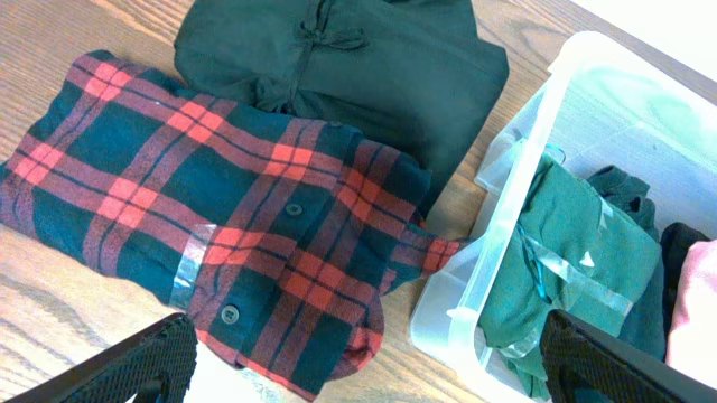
**is the gripper right of the pink garment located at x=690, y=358**
no

**Left of the end effector or right of it, where's the container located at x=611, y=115?**
right

**How far is the container in front of your fingers, counting only the gripper's forward direction? Use meters.**
0.248 m

